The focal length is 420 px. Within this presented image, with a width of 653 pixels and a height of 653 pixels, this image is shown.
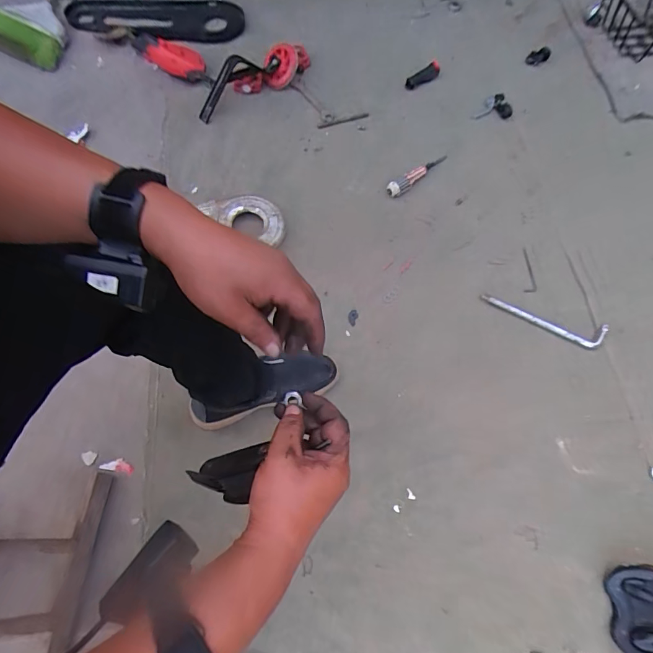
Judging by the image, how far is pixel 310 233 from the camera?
94.2 cm

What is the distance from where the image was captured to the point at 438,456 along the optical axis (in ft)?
2.40

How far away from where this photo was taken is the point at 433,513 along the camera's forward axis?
2.302 feet

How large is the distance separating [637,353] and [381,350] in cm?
48.6

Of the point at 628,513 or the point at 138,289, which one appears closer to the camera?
the point at 138,289

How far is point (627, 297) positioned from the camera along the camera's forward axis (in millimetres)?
834

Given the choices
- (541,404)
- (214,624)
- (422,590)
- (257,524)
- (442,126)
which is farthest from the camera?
(442,126)

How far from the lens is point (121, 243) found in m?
0.32

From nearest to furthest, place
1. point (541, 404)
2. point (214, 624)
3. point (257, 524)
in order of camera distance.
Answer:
1. point (214, 624)
2. point (257, 524)
3. point (541, 404)

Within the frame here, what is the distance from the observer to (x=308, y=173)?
1.03 metres

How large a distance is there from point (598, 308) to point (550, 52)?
68.6cm

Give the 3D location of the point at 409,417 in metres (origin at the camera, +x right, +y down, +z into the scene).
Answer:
(0.150, 0.166, 0.767)

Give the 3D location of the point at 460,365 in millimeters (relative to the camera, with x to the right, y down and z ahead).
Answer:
(261, 75, 821)

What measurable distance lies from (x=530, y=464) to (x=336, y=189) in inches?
27.19

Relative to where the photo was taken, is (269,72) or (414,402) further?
(269,72)

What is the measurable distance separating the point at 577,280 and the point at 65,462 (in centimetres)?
101.4

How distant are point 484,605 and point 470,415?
11.62 inches

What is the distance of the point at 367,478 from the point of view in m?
0.73

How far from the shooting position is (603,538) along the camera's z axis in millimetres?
688

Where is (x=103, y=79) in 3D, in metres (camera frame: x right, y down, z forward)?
(-0.592, -0.656, 1.120)

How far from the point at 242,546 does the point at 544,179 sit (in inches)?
37.13

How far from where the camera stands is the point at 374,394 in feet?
2.59

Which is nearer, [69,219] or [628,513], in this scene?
[69,219]
